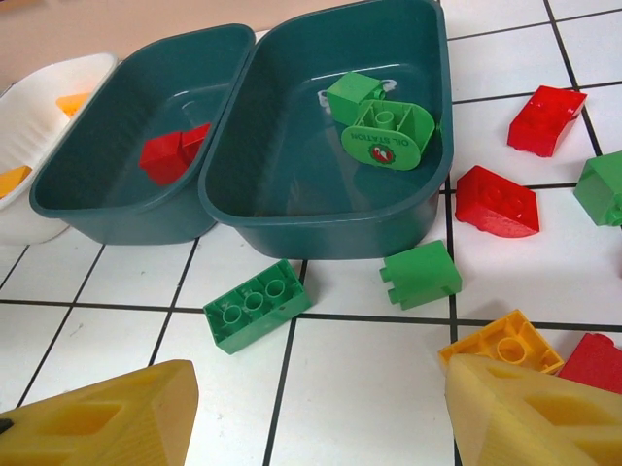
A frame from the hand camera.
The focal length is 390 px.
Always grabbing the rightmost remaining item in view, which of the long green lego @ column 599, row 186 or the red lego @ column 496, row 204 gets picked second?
the red lego

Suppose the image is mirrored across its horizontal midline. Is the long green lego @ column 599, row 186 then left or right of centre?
right

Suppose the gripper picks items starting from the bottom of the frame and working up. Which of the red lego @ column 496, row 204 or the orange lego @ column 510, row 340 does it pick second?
the red lego

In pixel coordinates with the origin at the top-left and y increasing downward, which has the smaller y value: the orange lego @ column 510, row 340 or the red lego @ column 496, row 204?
the red lego

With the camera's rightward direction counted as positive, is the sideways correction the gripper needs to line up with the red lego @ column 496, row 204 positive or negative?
positive

